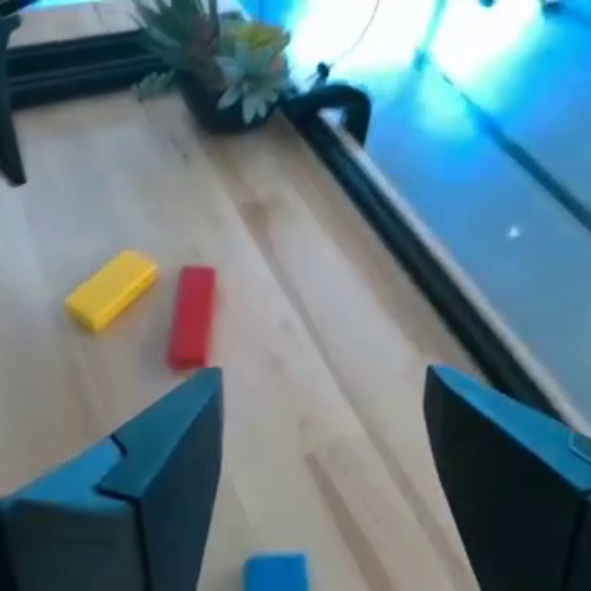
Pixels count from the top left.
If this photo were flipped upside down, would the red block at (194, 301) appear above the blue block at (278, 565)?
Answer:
no
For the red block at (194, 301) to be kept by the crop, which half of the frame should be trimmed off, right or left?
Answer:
right
